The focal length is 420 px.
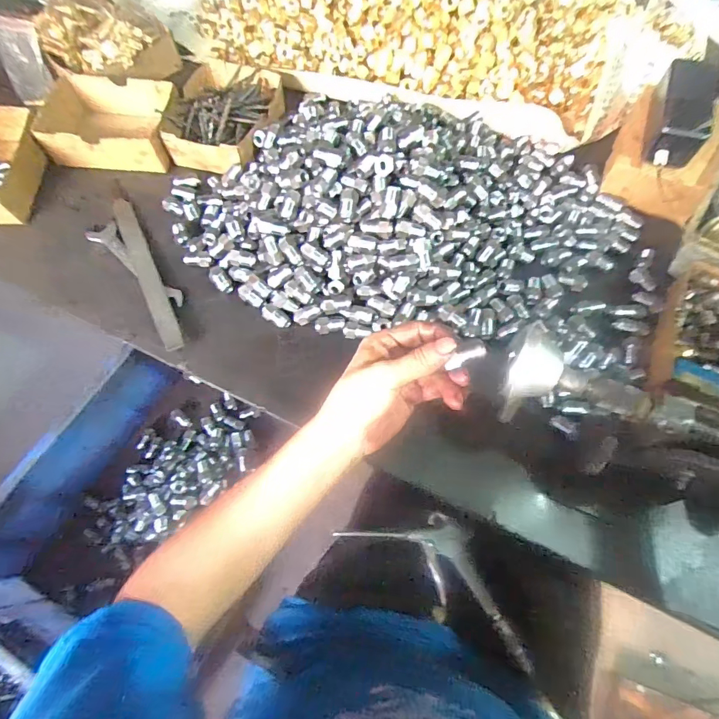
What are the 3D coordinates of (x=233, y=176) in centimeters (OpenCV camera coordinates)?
(-17.3, -25.0, 57.7)

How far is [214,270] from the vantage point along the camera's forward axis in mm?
527

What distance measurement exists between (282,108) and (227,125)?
10.1 centimetres

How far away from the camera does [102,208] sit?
0.58 m

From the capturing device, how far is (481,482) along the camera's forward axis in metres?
0.44

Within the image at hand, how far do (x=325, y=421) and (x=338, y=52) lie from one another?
64.2 cm

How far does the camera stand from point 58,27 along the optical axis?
24.27 inches

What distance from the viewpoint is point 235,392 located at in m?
0.49

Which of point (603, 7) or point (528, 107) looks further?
point (603, 7)

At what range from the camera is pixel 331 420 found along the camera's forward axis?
1.041 ft

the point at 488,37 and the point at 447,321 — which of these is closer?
the point at 447,321

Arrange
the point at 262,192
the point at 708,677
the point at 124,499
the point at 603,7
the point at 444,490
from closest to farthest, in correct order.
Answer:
the point at 444,490 < the point at 262,192 < the point at 124,499 < the point at 603,7 < the point at 708,677

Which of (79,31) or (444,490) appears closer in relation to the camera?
(444,490)

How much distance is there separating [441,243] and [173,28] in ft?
2.11

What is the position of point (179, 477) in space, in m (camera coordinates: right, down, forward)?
(-0.264, 0.173, 0.617)

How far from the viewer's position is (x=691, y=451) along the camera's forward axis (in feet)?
0.98

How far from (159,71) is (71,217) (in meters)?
0.29

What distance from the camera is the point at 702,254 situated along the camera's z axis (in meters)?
0.48

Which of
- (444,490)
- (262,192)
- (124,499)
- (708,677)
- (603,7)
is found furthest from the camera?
(708,677)

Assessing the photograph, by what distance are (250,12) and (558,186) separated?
1.940ft

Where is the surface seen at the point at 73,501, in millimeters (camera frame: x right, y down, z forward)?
(-416, 207, 613)

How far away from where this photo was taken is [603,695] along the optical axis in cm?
85.7

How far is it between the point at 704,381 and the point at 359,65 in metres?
0.66
